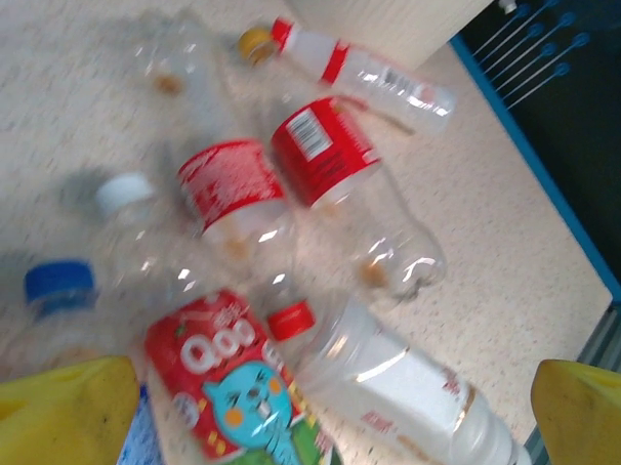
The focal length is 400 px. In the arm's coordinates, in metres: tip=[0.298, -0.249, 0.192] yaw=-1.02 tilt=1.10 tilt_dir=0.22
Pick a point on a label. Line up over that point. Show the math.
Label: pixel (229, 382)
Where the gripper would land: (182, 422)
Offset right in the image ~ 0.014 m
Offset up in the image ~ 0.017 m
Image right, in the arm's axes = (cos(yaw), sin(yaw)) = (cos(-1.02), sin(-1.02)) = (0.523, -0.852)
Image up, in the arm's axes = (-sin(yaw), cos(yaw)) = (0.852, 0.523)
Move = offset right * image right + offset up * image up = 0.014 * (0.523, -0.852) + 0.017 * (0.852, 0.523) = (0.022, -0.003) m
Goal = tip + move = (0.298, -0.249) + (0.022, -0.003) = (0.320, -0.252) m
Length of the move = sqrt(0.022**2 + (-0.003)**2) = 0.022 m
Lined up before moving (within 0.02 m)? 0.022 >= 0.02, so no
